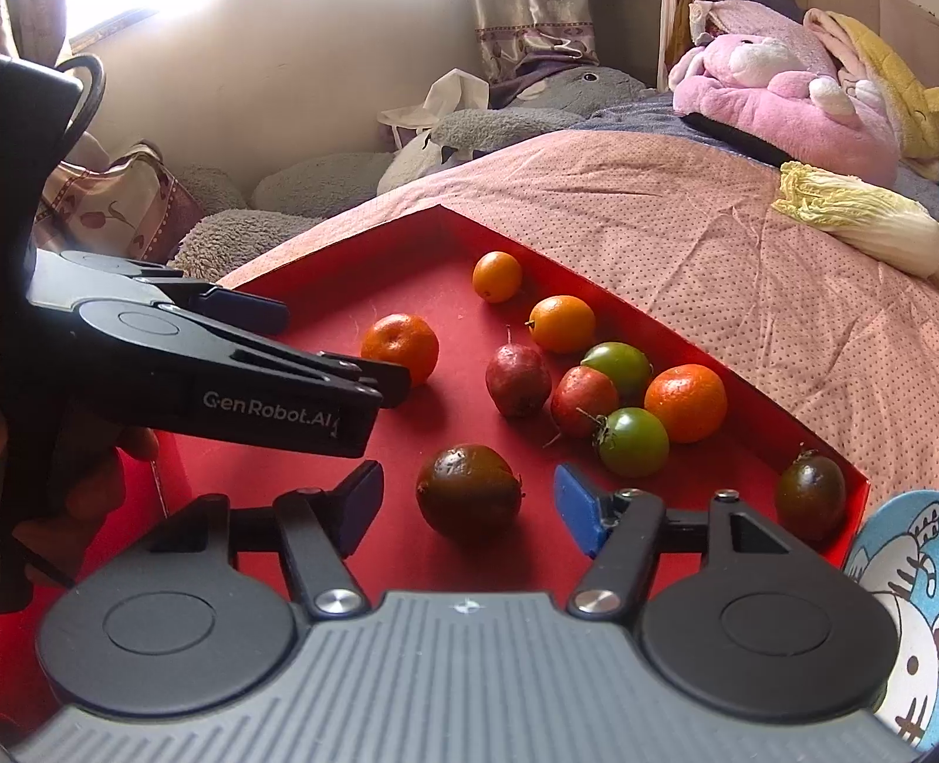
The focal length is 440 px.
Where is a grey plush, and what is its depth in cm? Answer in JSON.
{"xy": [226, 239], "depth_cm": 67.2}
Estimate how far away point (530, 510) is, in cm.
18.0
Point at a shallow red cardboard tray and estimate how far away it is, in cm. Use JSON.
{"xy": [412, 263], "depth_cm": 31.0}
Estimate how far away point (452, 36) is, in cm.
118.8
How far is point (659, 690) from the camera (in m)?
0.037
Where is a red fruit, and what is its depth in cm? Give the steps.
Location: (588, 390)
Endpoints: (557, 425), (606, 375)
Size in pixels = sqrt((606 - 557)^2 + (425 - 375)^2) = 70 px
True size ≈ 3.2 cm
Distance from the camera = focal length * true size / size in pixels = 440 * 3.2 / 70 = 20.1 cm
